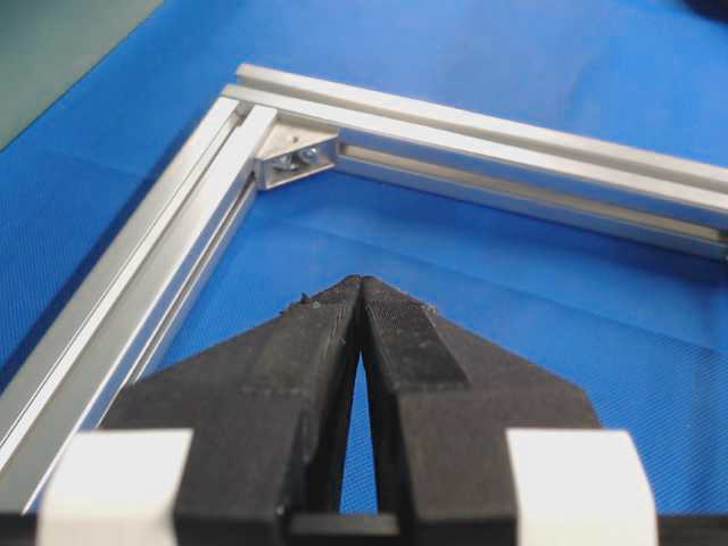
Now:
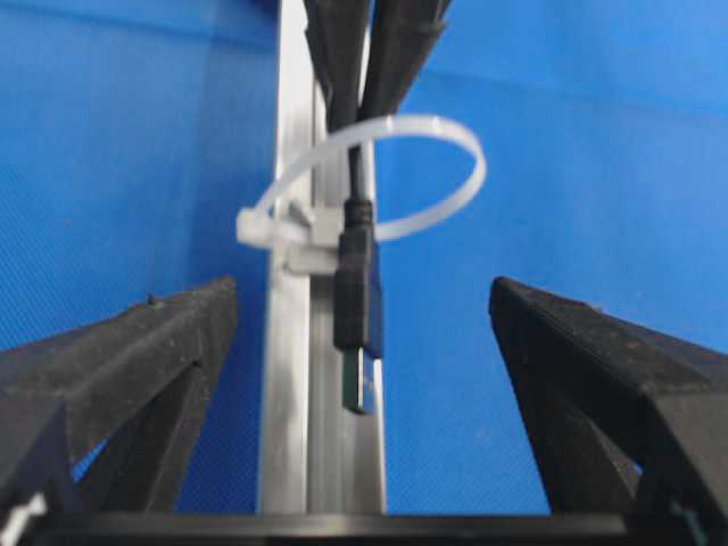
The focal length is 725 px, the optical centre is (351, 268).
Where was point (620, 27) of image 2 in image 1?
out of view
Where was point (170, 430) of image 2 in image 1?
on the gripper
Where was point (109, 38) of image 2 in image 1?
[647, 349]
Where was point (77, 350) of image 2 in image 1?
on the gripper
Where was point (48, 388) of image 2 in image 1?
on the gripper
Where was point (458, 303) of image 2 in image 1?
out of view
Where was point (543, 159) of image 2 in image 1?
out of view
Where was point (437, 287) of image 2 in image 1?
out of view
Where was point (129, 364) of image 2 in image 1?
on the gripper
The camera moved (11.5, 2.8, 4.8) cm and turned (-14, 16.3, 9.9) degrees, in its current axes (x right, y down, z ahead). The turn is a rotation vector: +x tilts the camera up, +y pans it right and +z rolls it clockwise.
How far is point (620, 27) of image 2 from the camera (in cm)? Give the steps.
Match in image 1: out of view, so can't triangulate
Depth ≈ 31.1 cm
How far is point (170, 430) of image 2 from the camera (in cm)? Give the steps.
Match in image 1: it moves with the camera, so can't triangulate
Depth ≈ 12.2 cm
